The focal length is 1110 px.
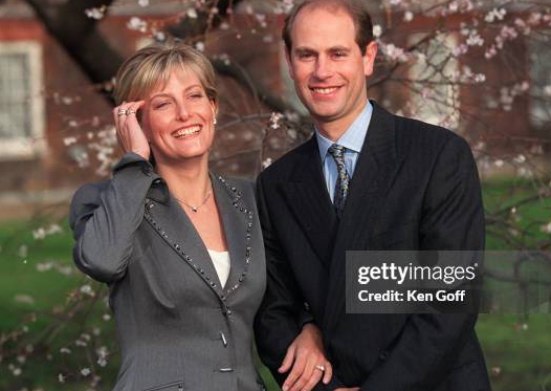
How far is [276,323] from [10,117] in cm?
2083

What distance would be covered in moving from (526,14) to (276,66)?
5988 mm

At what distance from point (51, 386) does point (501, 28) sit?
400cm

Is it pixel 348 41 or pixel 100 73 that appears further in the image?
pixel 100 73

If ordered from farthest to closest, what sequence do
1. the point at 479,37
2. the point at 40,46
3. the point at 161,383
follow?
the point at 40,46 → the point at 479,37 → the point at 161,383

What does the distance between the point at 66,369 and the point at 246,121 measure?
5.44 feet

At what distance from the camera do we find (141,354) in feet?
11.4

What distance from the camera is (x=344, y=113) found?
3600 mm

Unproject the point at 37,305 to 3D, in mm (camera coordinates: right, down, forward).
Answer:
(-2363, 1091, 11072)

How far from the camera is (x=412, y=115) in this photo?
626cm

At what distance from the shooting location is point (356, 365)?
11.3 ft

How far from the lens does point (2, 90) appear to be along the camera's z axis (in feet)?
83.2

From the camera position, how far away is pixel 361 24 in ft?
11.9

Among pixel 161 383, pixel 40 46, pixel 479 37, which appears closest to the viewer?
pixel 161 383

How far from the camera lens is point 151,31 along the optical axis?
6.75 meters

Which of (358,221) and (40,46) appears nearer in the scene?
(358,221)

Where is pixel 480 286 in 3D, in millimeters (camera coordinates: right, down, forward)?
(653, 291, 3545)

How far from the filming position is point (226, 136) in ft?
23.5

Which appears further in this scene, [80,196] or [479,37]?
[479,37]

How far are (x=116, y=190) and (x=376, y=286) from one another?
2.84ft

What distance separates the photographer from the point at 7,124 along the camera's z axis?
24177mm

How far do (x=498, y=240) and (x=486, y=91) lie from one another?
1.64 m

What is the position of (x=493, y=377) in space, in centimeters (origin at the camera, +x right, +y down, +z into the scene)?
(158, 132, 806)
